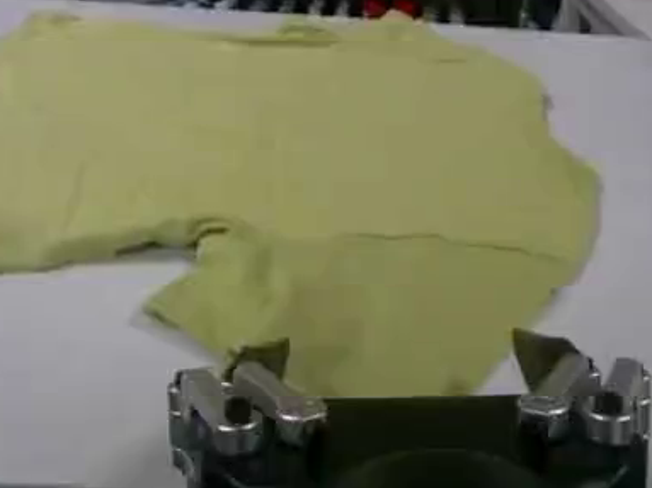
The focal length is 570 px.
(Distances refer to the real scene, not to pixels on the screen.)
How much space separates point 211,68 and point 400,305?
0.35 meters

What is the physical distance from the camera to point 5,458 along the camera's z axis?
8.86 inches

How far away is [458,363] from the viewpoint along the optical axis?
0.831 ft

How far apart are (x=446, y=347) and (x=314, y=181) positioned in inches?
6.42

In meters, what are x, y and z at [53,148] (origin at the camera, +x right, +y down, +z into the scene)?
(-0.187, -0.066, 0.412)

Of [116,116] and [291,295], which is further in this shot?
[116,116]

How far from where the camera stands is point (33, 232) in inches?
13.05

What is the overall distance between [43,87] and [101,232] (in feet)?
0.80

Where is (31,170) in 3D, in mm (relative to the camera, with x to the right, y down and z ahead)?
(-190, -48, 388)

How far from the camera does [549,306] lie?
0.28 m

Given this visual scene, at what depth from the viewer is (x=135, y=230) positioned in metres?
0.33

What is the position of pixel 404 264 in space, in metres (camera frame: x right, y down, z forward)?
(0.044, 0.011, 0.309)

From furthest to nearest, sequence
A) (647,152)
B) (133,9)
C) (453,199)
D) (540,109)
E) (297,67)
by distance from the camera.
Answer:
(133,9), (297,67), (540,109), (647,152), (453,199)

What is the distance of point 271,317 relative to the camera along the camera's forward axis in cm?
27.9

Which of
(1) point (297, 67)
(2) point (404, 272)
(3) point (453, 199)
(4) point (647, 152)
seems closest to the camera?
(2) point (404, 272)

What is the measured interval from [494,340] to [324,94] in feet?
0.98

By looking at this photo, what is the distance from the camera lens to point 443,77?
0.52m

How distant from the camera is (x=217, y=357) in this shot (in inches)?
10.24

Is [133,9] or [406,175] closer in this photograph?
[406,175]

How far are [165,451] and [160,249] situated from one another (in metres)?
0.13

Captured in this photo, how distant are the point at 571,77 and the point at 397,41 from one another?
0.608 ft

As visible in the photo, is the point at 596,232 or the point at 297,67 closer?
the point at 596,232

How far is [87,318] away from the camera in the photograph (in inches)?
11.16
